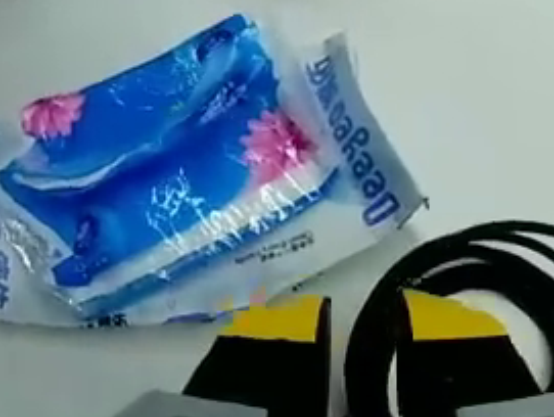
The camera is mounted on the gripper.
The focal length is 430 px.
Prompt: Distance of the point at (456, 279) from the lens?
Response: 16.0 centimetres

Prompt: If I'm looking through this camera, how far away is the point at (227, 158)?
Response: 17.7 centimetres

Prompt: what is distance of the point at (187, 307) to the camera
Response: 16.2 centimetres

Prompt: What is the depth separation between the point at (232, 401) and the point at (452, 276), the farther of the two?
Response: 8.3 centimetres

Prompt: In this image, which is closer: the point at (164, 309) or the point at (60, 11)?
Response: the point at (164, 309)

